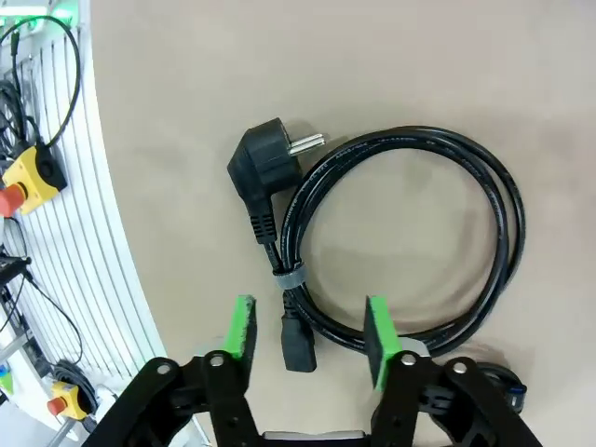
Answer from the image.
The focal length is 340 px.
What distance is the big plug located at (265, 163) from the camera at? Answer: I'd estimate 6.6 in.
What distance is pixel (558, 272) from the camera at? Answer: I'd estimate 7.2 in.
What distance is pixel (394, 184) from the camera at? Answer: I'd estimate 7.4 in.
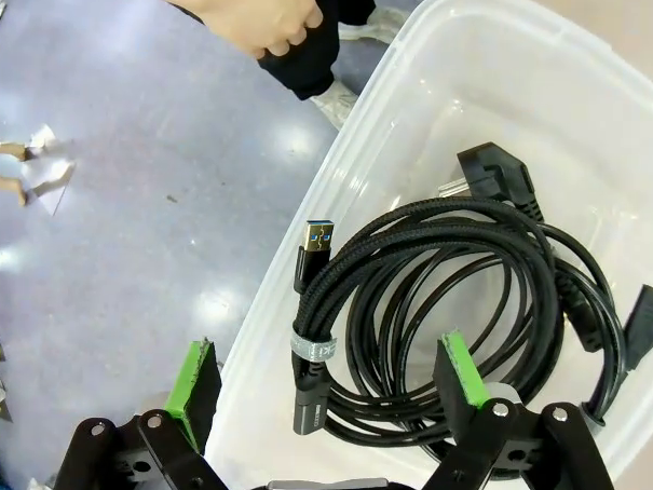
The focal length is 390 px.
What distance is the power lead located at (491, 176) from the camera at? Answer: I'd estimate 8.1 in.
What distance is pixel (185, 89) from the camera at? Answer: I'd estimate 49.5 in.
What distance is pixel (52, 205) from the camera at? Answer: I'd estimate 58.2 in.
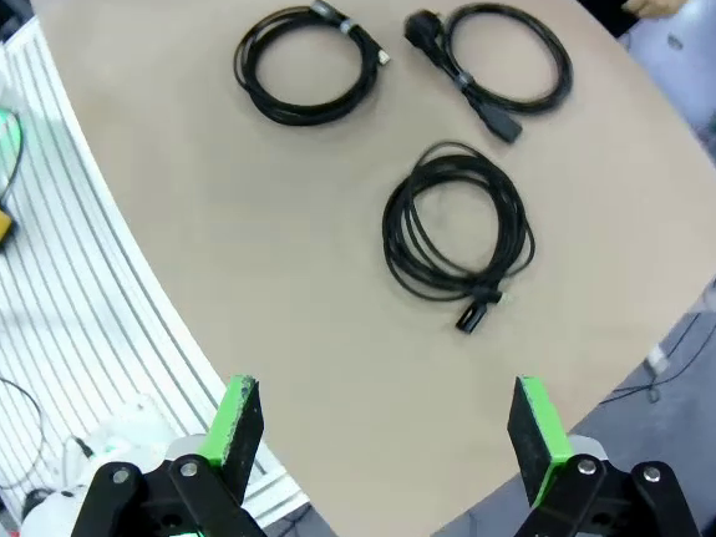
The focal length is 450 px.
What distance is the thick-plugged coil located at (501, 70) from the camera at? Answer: I'd estimate 17.5 in.
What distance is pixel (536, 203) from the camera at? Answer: I'd estimate 16.7 in.
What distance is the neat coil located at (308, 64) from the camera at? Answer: I'd estimate 17.9 in.
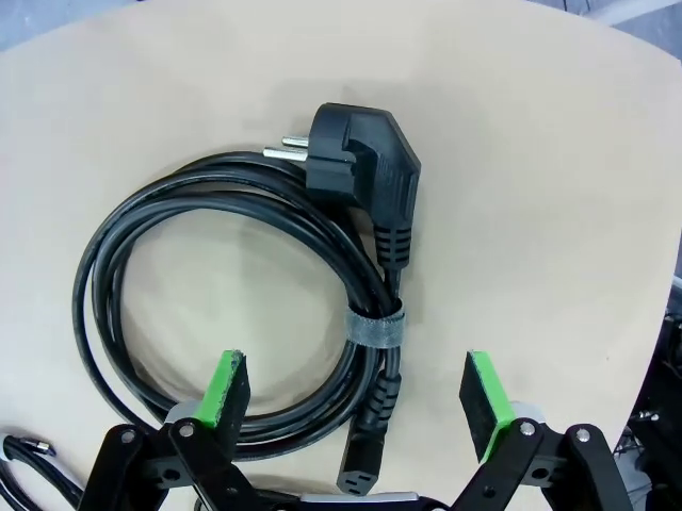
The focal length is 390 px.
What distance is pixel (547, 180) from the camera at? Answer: I'd estimate 6.0 in.
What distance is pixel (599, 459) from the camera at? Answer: I'd estimate 2.9 in.
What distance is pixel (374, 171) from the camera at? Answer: I'd estimate 4.9 in.
